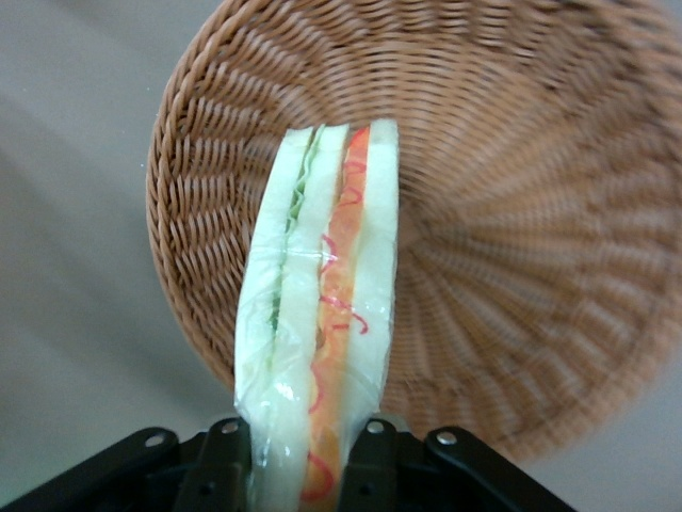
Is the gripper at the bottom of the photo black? Yes, the gripper is black.
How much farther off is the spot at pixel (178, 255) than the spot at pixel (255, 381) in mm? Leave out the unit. 139
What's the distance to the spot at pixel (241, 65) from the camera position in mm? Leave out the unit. 224
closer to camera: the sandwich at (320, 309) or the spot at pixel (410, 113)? sandwich at (320, 309)
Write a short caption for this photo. Gripper holding a wrapped sandwich over a wicker basket
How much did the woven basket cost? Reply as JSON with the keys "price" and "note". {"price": null, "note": "The photo can't show what it cost."}
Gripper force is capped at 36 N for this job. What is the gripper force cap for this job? 36 N
